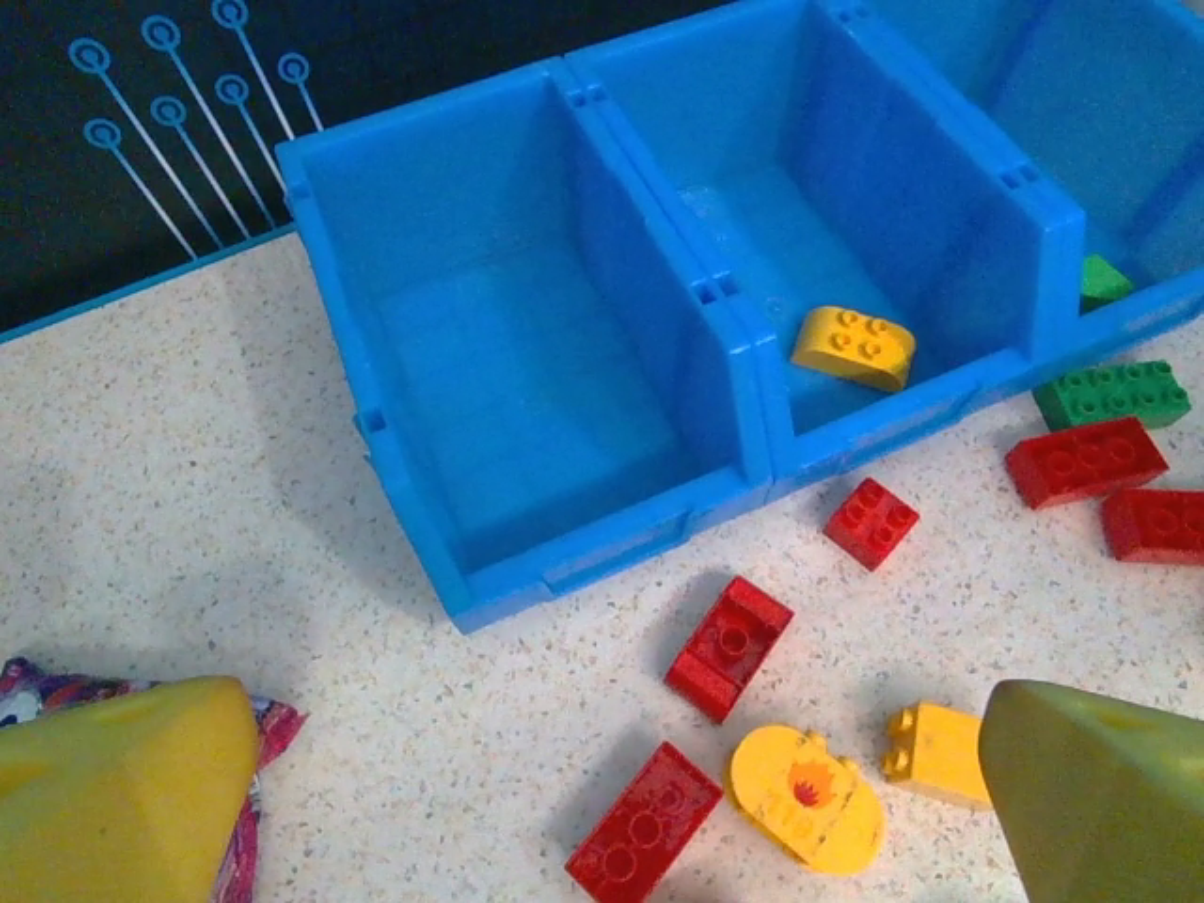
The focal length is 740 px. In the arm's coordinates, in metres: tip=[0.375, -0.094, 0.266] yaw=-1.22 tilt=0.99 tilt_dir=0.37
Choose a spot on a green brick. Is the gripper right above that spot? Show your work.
Green brick: at (1125, 390)
Spot straight below the gripper: (624, 816)
Offset right in the image ≈ 0.263 m
Offset up in the image ≈ 0.202 m
Image right, in the arm's axes = (cos(yaw), sin(yaw)) = (cos(-1.22), sin(-1.22)) = (0.344, -0.939)
Image up, in the arm's axes = (-sin(yaw), cos(yaw)) = (0.939, 0.344)
Move = offset right × image right + offset up × image up = 0.263 × (0.344, -0.939) + 0.202 × (0.939, 0.344) = (0.280, -0.177) m
New position = tip + move = (0.375, -0.094) + (0.280, -0.177) = (0.655, -0.271) m
Distance to move = √(0.280² + (-0.177)²) = 0.331 m
Lined up (within 0.02 m)? 0.331 ≥ 0.02, so no
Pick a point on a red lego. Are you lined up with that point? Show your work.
Red lego: at (670, 798)
Spot straight below the gripper: (624, 816)
Offset right in the image ≈ 0.019 m
Offset up in the image ≈ 0.007 m
Image right, in the arm's axes = (cos(yaw), sin(yaw)) = (cos(-1.22), sin(-1.22)) = (0.344, -0.939)
Image up, in the arm's axes = (-sin(yaw), cos(yaw)) = (0.939, 0.344)
Move = offset right × image right + offset up × image up = 0.019 × (0.344, -0.939) + 0.007 × (0.939, 0.344) = (0.013, -0.015) m
New position = tip + move = (0.375, -0.094) + (0.013, -0.015) = (0.388, -0.109) m
Distance to move = √(0.013² + (-0.015)²) = 0.01985 m
Lined up (within 0.02 m)? 0.01985 < 0.02, so yes
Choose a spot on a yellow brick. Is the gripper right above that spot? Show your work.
Yellow brick: at (841, 343)
Spot straight below the gripper: (624, 816)
Offset right in the image ≈ 0.118 m
Offset up in the image ≈ 0.232 m
Image right, in the arm's axes = (cos(yaw), sin(yaw)) = (cos(-1.22), sin(-1.22)) = (0.344, -0.939)
Image up, in the arm's axes = (-sin(yaw), cos(yaw)) = (0.939, 0.344)
Move = offset right × image right + offset up × image up = 0.118 × (0.344, -0.939) + 0.232 × (0.939, 0.344) = (0.258, -0.031) m
New position = tip + move = (0.375, -0.094) + (0.258, -0.031) = (0.633, -0.125) m
Distance to move = √(0.258² + (-0.031)²) = 0.260 m
Lined up (within 0.02 m)? 0.260 ≥ 0.02, so no
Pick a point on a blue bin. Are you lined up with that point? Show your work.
Blue bin: at (557, 403)
Spot straight below the gripper: (624, 816)
Offset right in the image ≈ -0.037 m
Offset up in the image ≈ 0.207 m
Image right, in the arm's axes = (cos(yaw), sin(yaw)) = (cos(-1.22), sin(-1.22)) = (0.344, -0.939)
Image up, in the arm's axes = (-sin(yaw), cos(yaw)) = (0.939, 0.344)
Move = offset right × image right + offset up × image up = -0.037 × (0.344, -0.939) + 0.207 × (0.939, 0.344) = (0.182, 0.106) m
New position = tip + move = (0.375, -0.094) + (0.182, 0.106) = (0.557, 0.012) m
Distance to move = √(0.182² + 0.106²) = 0.211 m
Lined up (within 0.02 m)? 0.211 ≥ 0.02, so no
